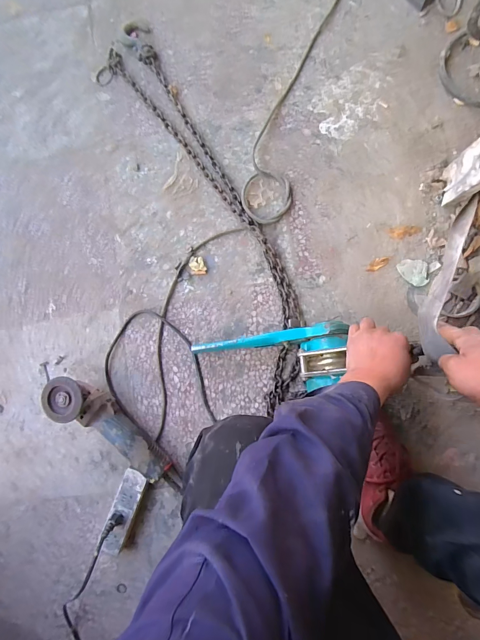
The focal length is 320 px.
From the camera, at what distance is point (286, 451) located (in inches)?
11.68

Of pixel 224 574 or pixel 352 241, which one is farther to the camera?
pixel 352 241

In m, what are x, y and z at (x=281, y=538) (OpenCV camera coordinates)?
(0.030, 0.159, 0.234)

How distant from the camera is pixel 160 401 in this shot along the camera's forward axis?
2.321ft

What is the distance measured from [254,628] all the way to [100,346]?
0.644m

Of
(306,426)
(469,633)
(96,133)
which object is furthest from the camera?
(96,133)

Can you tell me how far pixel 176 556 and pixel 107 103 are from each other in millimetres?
942

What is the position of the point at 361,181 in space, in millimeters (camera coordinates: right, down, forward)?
(265, -303, 703)

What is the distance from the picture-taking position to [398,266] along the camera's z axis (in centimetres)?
67.5

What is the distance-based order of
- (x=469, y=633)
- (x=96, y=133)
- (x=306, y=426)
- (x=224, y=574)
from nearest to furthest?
(x=224, y=574), (x=306, y=426), (x=469, y=633), (x=96, y=133)

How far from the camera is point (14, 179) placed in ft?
2.615

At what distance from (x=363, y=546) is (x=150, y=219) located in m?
0.823

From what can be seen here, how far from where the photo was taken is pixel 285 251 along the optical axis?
70.7 centimetres

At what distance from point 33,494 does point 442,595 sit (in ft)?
2.811

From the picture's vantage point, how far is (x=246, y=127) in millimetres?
744

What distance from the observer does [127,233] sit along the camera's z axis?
752 millimetres

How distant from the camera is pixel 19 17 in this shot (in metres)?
0.854

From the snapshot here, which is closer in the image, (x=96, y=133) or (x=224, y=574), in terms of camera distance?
(x=224, y=574)

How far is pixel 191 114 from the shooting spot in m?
0.760

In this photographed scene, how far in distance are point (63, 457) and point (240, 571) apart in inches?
26.63

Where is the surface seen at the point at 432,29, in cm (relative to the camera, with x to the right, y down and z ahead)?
(42.9, -64.5, 71.6)

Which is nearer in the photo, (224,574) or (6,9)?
(224,574)

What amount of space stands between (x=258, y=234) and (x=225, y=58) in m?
0.455
